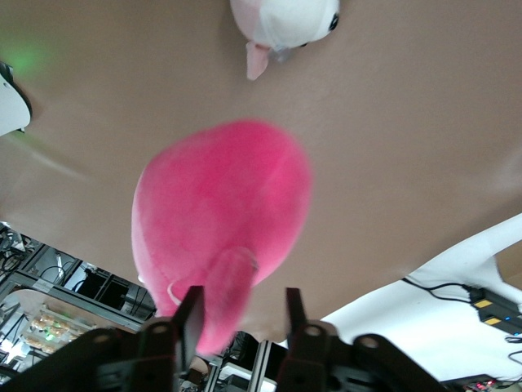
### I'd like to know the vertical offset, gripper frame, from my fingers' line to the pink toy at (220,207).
0.053 m up

